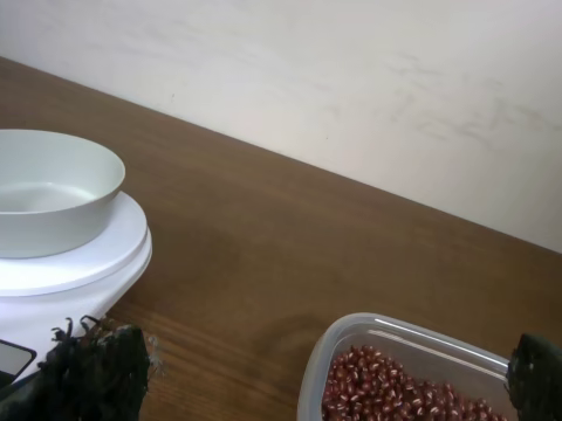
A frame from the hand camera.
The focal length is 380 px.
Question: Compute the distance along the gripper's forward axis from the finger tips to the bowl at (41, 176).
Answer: Approx. 22.3 cm

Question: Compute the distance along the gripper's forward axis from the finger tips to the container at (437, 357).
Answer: Approx. 12.1 cm

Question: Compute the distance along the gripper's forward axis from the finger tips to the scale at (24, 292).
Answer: Approx. 12.2 cm

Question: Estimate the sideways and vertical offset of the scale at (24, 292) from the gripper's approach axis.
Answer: Left: 19.8 cm and down: 7.6 cm

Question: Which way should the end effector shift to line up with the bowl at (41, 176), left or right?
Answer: Left

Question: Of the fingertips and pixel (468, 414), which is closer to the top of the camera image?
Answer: The fingertips

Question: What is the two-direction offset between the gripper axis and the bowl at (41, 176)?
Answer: Left: 24.5 cm and down: 3.3 cm

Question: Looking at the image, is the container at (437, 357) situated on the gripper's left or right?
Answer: Right

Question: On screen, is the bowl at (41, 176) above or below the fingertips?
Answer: Above

